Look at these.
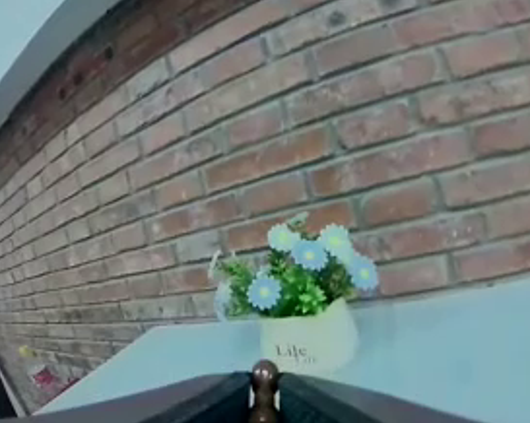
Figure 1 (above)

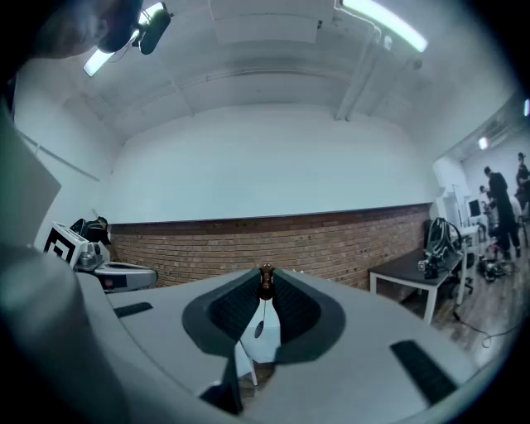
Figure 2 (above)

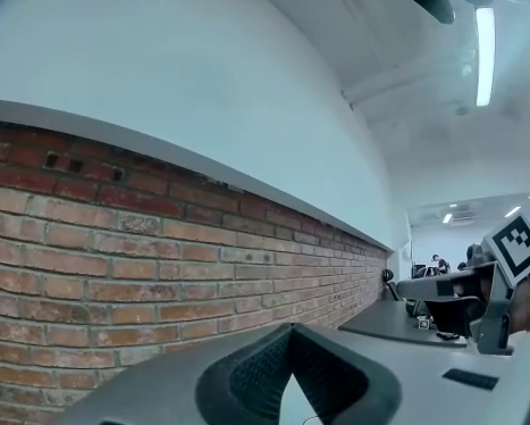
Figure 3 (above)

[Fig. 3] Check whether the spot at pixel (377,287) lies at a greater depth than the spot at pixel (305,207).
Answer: Yep
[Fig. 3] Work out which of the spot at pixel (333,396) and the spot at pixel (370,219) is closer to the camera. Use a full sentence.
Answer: Comparing the spot at pixel (333,396) and the spot at pixel (370,219), the smaller distance from the camera belongs to the spot at pixel (333,396).
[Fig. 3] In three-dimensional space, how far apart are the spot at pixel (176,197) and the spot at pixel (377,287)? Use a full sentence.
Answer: A string stretched from the spot at pixel (176,197) to the spot at pixel (377,287) would measure 85 inches.
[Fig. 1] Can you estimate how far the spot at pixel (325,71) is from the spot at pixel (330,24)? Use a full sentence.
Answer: Measured point to point, the spot at pixel (330,24) and the spot at pixel (325,71) are 3 inches apart.
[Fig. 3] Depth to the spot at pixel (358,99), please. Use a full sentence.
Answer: The camera depth at the spot at pixel (358,99) is 57 inches.
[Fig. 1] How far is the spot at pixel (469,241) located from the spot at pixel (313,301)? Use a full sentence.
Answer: The estimated distance from the spot at pixel (313,301) to the spot at pixel (469,241) is 10 inches.
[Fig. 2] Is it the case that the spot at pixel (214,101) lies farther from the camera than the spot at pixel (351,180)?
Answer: Yep
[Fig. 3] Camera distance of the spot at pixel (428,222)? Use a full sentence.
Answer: The spot at pixel (428,222) sits 192 inches from the camera.
